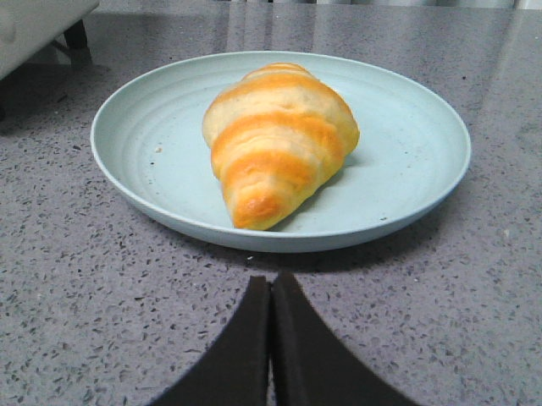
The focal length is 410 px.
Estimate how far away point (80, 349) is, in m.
0.147
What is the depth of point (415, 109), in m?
0.267
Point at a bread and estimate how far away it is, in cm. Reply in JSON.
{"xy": [275, 139], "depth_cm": 19.4}
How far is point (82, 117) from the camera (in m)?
0.281
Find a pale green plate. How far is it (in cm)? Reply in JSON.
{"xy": [128, 144], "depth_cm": 24.1}
